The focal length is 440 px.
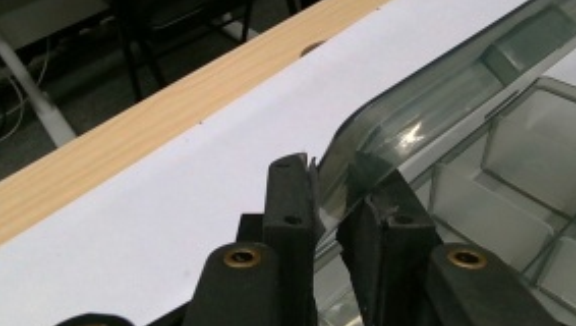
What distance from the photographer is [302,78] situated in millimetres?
361

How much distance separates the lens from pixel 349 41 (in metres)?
0.386

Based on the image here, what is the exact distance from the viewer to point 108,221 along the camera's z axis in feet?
0.936

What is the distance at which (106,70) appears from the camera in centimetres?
171.8

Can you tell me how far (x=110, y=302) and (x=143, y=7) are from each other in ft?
3.144

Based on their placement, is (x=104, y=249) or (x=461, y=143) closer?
(x=461, y=143)

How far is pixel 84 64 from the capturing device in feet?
5.818

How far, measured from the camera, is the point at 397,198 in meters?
0.085

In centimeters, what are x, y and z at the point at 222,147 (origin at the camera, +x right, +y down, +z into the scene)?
(-4.6, -1.0, 31.8)

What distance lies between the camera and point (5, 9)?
4.372 feet

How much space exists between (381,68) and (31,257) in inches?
11.04

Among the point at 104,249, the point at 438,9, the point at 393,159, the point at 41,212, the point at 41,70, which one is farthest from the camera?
the point at 41,70

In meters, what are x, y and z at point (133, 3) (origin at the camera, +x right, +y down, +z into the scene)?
(-0.364, -0.375, 1.073)

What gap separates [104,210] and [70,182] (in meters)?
0.079

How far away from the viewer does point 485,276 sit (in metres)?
0.066

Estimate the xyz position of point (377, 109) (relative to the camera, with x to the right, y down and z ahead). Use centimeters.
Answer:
(1.7, -1.0, 8.5)

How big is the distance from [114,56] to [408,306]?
6.217 feet

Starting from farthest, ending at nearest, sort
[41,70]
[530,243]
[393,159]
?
[41,70], [530,243], [393,159]

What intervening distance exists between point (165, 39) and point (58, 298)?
0.902 m

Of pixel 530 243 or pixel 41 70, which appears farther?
pixel 41 70

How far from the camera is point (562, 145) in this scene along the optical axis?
214 millimetres

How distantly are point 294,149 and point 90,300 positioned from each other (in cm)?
15.5

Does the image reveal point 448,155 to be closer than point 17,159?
Yes
